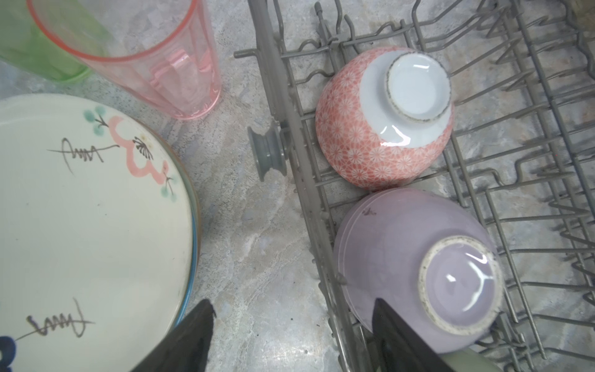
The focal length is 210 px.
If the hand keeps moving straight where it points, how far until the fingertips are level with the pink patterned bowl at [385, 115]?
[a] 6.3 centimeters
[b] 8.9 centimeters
[b] 8.9 centimeters
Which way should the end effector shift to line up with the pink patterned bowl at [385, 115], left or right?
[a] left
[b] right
[b] right
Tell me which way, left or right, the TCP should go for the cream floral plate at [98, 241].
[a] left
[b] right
[a] left
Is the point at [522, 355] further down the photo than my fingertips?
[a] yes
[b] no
[a] yes
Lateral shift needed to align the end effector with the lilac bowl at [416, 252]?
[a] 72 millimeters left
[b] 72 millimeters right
[b] 72 millimeters right
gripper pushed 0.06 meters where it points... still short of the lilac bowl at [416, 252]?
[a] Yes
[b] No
[b] No
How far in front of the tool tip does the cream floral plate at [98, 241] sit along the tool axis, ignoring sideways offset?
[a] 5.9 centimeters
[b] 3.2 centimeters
[a] 5.9 centimeters
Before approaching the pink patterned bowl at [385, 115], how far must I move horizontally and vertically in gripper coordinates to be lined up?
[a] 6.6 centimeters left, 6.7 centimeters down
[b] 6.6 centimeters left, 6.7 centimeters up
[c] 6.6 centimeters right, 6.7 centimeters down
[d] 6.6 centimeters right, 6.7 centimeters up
[d] 6.6 centimeters right, 6.7 centimeters up
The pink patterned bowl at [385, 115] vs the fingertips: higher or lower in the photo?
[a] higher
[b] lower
[a] higher
